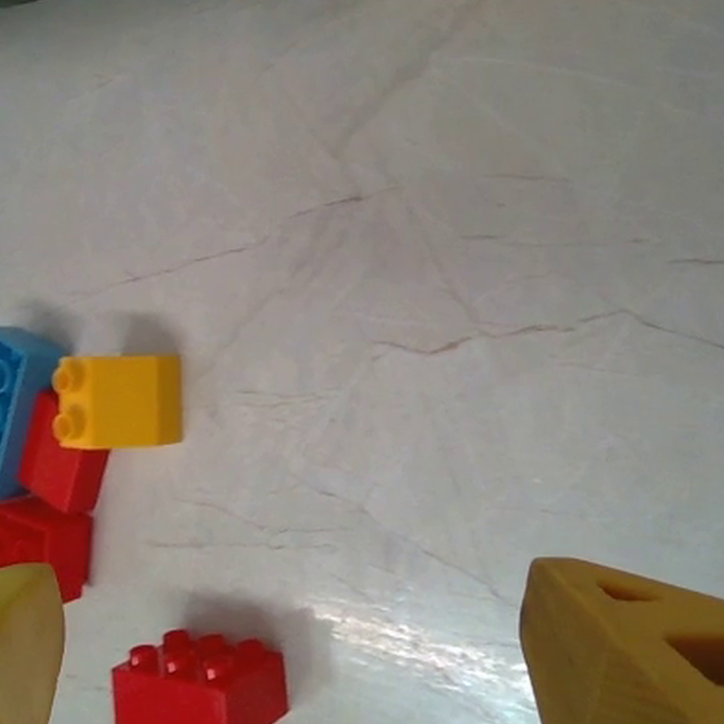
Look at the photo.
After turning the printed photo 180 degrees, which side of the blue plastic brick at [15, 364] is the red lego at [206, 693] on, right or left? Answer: Left.
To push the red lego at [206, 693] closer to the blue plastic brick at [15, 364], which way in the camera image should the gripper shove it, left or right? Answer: Left.
